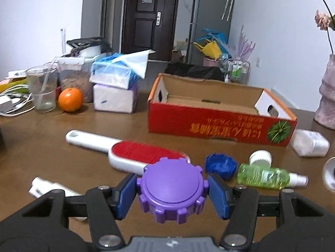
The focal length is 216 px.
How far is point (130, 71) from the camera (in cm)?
46.7
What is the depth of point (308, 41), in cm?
106.9
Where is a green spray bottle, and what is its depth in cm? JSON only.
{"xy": [269, 176], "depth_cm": 30.9}
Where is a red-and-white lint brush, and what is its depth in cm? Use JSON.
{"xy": [143, 153], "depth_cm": 33.0}
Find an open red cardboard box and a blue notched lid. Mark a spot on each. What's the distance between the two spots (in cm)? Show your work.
Open red cardboard box: at (218, 128), depth ≈ 43.2 cm
Blue notched lid: at (221, 165), depth ≈ 34.1 cm
Gap in the image plane ≈ 6.1 cm
Depth gap = 43.2 - 34.1 = 9.1 cm
Total distance = √(gap in the image plane² + depth gap²) = √(6.1² + 9.1²) = 11.0 cm
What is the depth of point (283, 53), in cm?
139.6
